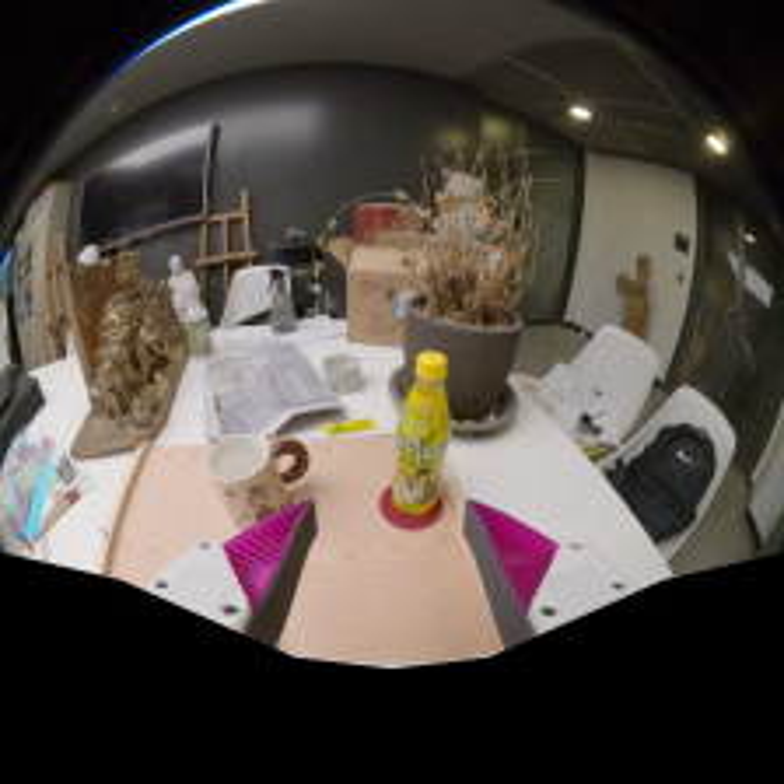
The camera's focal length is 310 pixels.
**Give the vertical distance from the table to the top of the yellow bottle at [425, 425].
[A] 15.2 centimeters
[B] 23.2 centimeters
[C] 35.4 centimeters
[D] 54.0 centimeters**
[B]

